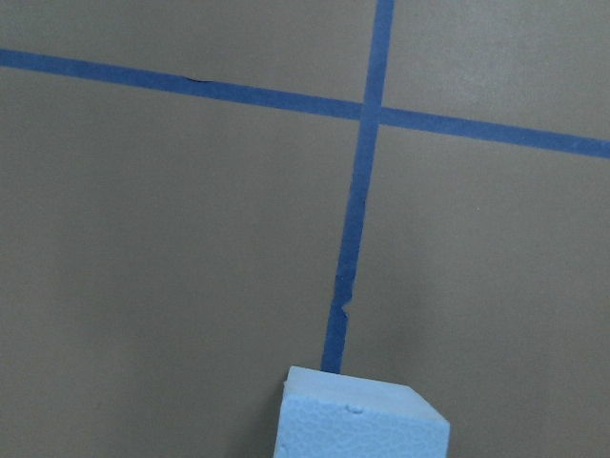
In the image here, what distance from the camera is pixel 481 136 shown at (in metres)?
0.231

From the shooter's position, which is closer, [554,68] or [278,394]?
[278,394]

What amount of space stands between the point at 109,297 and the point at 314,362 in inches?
4.19

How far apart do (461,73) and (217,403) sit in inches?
8.28

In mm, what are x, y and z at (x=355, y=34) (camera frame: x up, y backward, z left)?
(105, -239, -27)

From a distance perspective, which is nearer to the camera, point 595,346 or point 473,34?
point 595,346

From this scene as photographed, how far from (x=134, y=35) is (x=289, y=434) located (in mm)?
215

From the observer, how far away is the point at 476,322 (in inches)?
8.53

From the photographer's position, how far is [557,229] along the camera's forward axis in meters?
0.223

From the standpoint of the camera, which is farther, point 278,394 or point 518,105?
point 518,105

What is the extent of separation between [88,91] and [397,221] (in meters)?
0.178

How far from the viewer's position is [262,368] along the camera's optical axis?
0.213 meters

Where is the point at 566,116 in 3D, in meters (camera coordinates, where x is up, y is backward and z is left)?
(0.058, -0.232, -0.138)

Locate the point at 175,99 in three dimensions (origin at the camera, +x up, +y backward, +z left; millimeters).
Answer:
(68, -234, 69)

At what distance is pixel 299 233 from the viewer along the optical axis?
223 millimetres

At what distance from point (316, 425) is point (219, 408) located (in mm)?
78

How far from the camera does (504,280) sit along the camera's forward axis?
220mm

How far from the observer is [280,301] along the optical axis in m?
0.218

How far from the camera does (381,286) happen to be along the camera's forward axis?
0.719 ft

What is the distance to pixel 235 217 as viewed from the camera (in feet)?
0.736

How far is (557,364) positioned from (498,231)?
0.230 ft
